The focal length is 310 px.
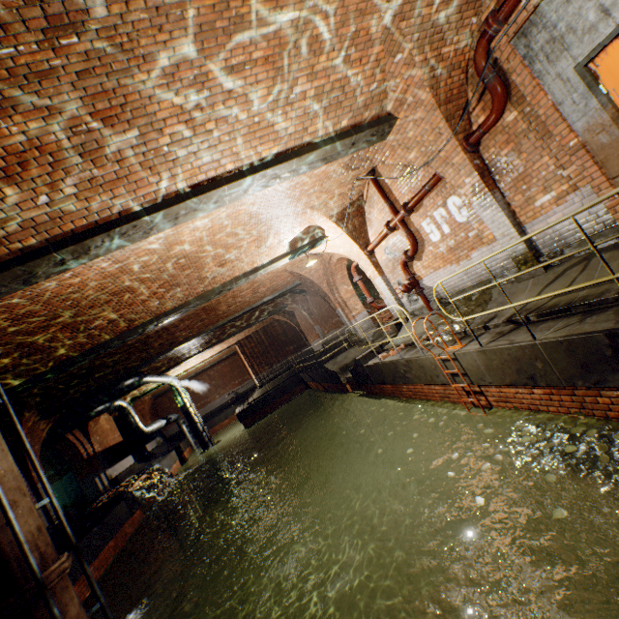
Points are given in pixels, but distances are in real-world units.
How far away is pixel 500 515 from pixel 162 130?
10.1 metres

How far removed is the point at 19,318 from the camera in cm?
590

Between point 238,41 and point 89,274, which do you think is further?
point 89,274

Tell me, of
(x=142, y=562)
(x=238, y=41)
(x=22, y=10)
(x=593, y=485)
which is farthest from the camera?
(x=142, y=562)

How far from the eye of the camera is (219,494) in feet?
75.3

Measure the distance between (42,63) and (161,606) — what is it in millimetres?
15350

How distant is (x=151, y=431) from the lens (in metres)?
18.0

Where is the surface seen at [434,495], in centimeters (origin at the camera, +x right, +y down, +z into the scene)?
(388, 577, 959)

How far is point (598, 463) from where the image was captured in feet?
14.2

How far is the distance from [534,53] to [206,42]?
4614mm

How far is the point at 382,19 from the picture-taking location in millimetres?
4137

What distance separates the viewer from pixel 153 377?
16.8 m

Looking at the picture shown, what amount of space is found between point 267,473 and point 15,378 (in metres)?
15.8

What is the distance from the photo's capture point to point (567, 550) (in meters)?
5.79

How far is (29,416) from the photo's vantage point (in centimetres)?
1126

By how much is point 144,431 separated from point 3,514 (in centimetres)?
1300

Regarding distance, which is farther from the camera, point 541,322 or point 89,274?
point 89,274

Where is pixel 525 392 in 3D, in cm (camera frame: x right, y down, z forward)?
(337, 129, 483)

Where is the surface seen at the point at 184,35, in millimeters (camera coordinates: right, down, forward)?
(-1233, -2699, 3047)

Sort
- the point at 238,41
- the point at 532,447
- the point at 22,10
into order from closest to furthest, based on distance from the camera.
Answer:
the point at 22,10 → the point at 238,41 → the point at 532,447

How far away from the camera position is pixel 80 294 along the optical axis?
6.30 metres

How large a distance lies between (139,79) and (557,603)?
1011cm
